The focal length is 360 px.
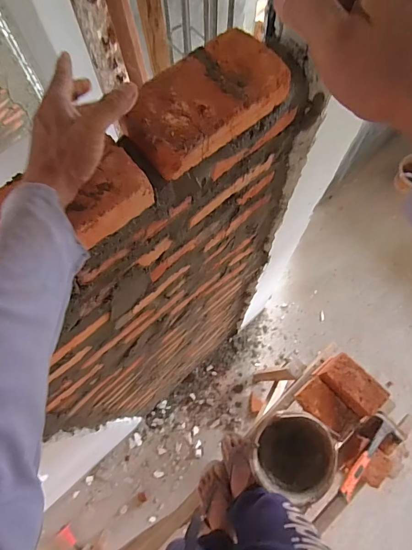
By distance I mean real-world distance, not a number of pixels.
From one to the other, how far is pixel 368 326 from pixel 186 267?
1.864 meters

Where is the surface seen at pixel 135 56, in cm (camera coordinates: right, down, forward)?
(-21.7, -67.4, 110.7)

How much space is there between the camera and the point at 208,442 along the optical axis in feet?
6.371

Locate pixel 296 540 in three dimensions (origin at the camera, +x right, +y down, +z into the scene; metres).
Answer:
(0.140, 0.411, 0.556)

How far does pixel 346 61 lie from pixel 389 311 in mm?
2290

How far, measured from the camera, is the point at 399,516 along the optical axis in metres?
1.819

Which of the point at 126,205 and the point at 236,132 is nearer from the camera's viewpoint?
the point at 126,205

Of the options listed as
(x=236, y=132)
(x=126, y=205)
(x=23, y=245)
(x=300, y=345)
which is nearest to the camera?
(x=23, y=245)

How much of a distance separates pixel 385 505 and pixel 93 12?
244.0 centimetres

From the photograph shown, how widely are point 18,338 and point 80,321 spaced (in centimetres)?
26.5

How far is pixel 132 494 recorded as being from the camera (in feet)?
6.024

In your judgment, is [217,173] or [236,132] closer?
[236,132]

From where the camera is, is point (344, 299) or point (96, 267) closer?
point (96, 267)

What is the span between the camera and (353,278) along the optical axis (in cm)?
225.7

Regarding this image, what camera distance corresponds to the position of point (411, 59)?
0.555ft

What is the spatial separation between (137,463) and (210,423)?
43.3 cm

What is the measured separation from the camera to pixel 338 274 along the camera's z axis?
2264 millimetres

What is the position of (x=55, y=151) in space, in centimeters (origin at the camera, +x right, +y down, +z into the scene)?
(-12.7, -10.4, 30.2)

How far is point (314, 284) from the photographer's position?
7.318ft

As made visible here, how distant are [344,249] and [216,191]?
6.284 feet

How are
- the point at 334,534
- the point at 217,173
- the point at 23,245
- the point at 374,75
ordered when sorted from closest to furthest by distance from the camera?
the point at 374,75, the point at 23,245, the point at 217,173, the point at 334,534

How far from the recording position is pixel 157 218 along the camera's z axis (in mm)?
462

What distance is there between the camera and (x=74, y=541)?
67.14 inches
